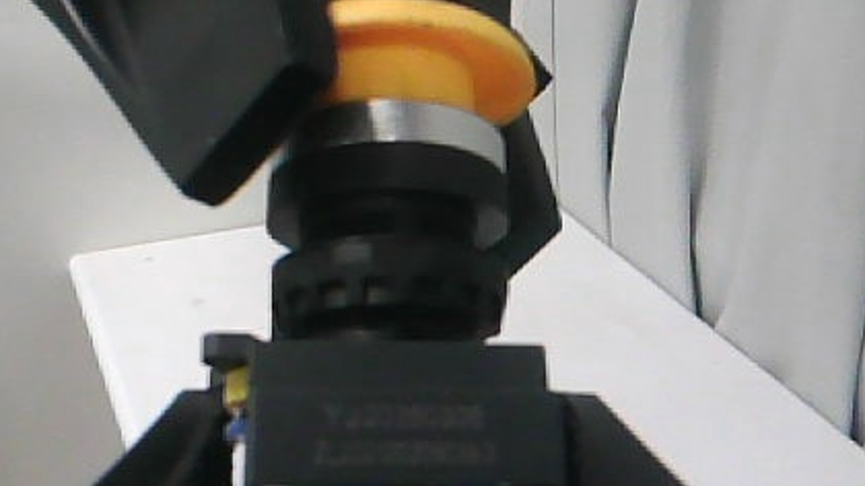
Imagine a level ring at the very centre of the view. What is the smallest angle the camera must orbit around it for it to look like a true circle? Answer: 61°.
